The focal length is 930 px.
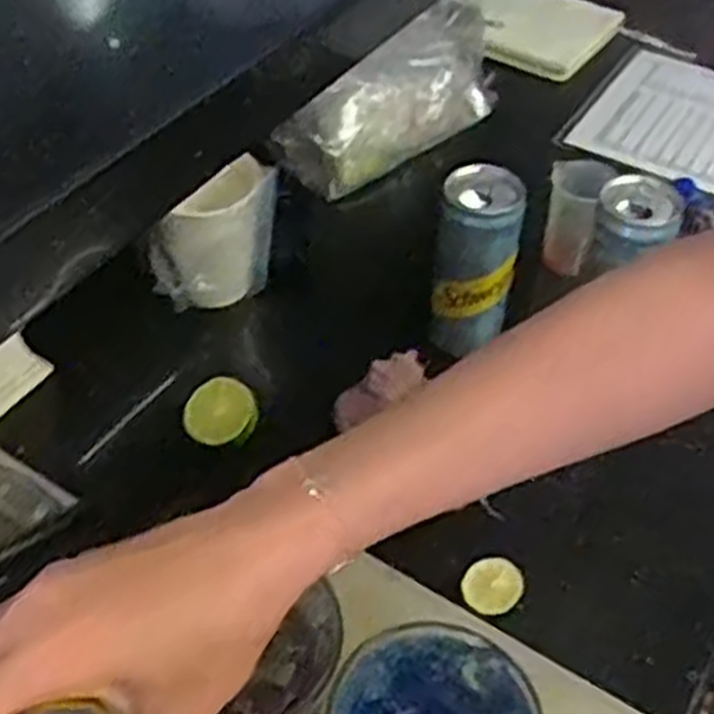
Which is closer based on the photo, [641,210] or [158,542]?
[158,542]

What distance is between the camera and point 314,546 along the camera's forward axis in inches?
12.75

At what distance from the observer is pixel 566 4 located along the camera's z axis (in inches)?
41.06

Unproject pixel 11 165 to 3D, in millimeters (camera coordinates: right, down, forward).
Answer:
(-965, -535, 2576)

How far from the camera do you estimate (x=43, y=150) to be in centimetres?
257.7

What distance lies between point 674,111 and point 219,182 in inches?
20.77

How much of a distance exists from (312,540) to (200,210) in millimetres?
396

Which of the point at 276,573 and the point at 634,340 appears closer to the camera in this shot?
the point at 276,573

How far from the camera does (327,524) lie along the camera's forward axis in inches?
12.80

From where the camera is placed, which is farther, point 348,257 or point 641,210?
point 348,257

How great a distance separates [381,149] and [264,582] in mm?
577

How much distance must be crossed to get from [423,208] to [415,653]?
1.652 ft

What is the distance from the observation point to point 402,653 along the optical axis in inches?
16.15

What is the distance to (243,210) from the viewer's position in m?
0.667

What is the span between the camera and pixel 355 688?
397 millimetres

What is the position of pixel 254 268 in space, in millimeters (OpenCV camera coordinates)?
(-77, -67, 699)

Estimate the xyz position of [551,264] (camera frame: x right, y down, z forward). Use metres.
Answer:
(0.163, -0.078, 0.782)

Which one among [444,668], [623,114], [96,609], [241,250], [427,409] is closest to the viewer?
[96,609]

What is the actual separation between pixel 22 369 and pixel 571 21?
70.1 centimetres

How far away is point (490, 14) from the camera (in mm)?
1003

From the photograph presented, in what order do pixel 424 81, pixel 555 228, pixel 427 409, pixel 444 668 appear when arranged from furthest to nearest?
1. pixel 424 81
2. pixel 555 228
3. pixel 444 668
4. pixel 427 409

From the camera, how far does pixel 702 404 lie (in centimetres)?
36.2
